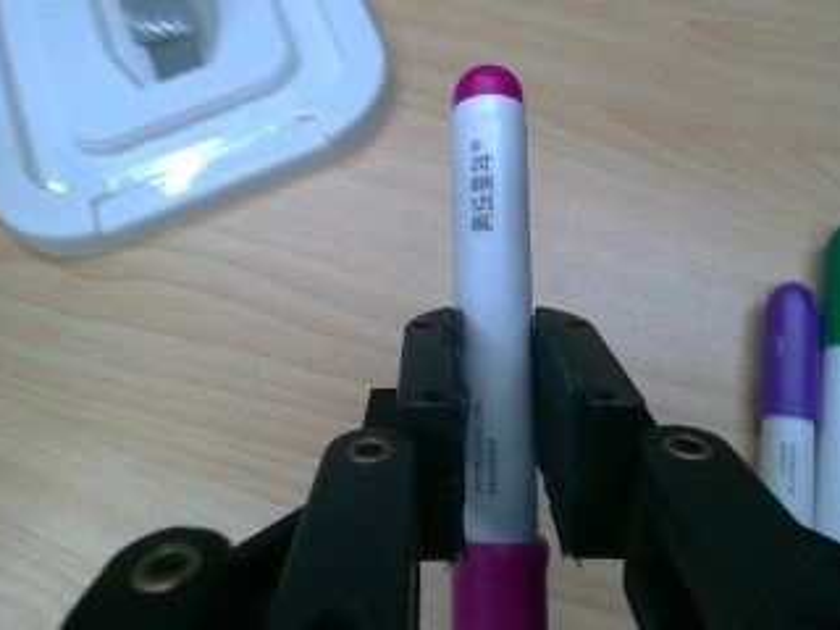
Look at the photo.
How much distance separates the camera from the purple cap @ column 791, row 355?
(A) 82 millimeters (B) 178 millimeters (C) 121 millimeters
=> (B) 178 millimeters
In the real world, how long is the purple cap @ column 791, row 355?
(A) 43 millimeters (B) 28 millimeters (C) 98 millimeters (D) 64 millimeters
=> (A) 43 millimeters
